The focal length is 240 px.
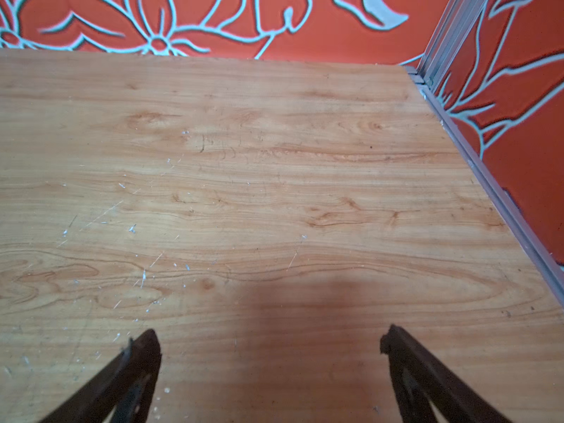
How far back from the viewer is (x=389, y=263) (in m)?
0.19

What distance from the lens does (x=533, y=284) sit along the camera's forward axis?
0.637 feet

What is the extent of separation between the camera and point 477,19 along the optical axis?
34.7cm

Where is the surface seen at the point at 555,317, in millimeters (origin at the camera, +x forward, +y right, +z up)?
(181, 198, -71)

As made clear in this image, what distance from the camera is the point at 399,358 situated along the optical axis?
0.292 feet

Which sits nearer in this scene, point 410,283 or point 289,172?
point 410,283

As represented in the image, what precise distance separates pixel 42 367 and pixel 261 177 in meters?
0.19

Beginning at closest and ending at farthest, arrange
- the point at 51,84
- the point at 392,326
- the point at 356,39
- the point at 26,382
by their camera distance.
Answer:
1. the point at 392,326
2. the point at 26,382
3. the point at 51,84
4. the point at 356,39

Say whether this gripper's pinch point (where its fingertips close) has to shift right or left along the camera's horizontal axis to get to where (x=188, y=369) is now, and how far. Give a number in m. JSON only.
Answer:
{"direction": "left", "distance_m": 0.052}

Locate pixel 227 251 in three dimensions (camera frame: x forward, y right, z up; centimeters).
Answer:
(18.8, -4.4, -3.0)

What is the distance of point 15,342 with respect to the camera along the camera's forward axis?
5.66 inches

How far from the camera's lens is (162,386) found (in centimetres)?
13.9

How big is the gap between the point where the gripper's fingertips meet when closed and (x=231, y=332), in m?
0.07

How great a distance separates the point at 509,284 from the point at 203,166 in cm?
27.8

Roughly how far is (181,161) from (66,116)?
159 mm

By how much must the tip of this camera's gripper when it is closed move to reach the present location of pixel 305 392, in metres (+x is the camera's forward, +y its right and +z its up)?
(0.048, 0.018, -0.052)

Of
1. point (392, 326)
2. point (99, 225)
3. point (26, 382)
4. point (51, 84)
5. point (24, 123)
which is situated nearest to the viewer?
point (392, 326)

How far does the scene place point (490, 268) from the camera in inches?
7.82

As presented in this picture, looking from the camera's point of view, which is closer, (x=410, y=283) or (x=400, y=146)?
(x=410, y=283)

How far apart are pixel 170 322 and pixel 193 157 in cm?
14.9

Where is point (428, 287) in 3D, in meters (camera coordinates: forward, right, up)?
(0.186, 0.111, -0.054)

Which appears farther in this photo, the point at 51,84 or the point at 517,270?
the point at 51,84

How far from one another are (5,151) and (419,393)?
375mm

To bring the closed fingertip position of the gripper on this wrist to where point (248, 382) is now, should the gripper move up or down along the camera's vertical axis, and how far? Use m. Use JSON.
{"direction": "down", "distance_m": 0.048}

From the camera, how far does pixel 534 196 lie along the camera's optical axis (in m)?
0.28

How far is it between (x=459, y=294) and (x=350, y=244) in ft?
0.28

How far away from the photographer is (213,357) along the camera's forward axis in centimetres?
14.9
